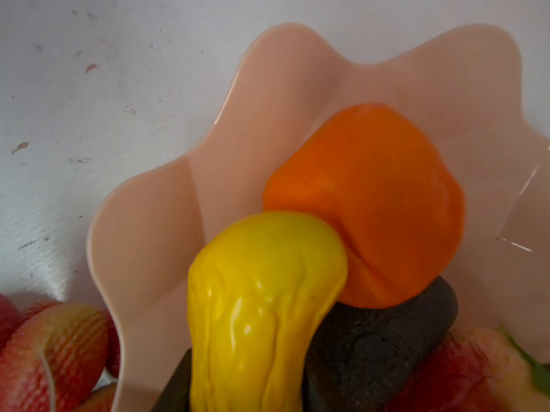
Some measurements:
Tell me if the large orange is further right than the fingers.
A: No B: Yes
B
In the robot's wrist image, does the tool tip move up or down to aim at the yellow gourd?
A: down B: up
B
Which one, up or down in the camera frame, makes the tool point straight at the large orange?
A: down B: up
B
